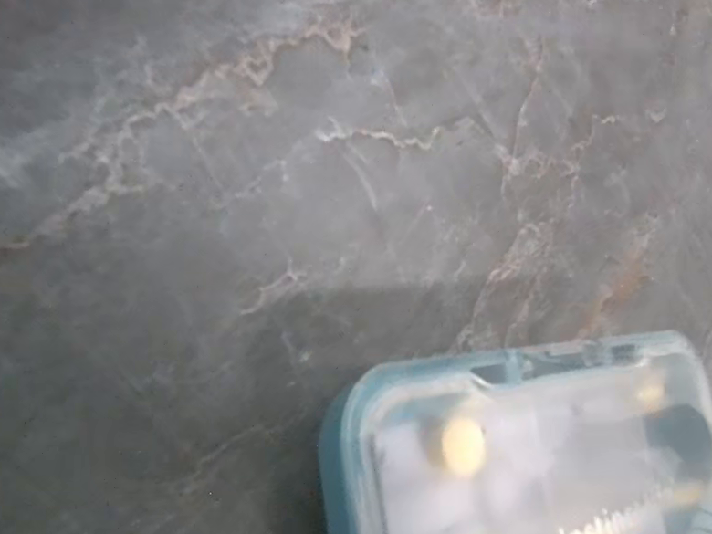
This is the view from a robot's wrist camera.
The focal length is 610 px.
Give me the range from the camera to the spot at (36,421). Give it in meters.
0.087
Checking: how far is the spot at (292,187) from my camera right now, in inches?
4.7
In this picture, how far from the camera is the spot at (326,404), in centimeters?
11.2
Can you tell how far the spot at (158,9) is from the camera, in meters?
0.113
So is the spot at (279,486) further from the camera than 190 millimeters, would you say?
no
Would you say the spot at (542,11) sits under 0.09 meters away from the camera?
no
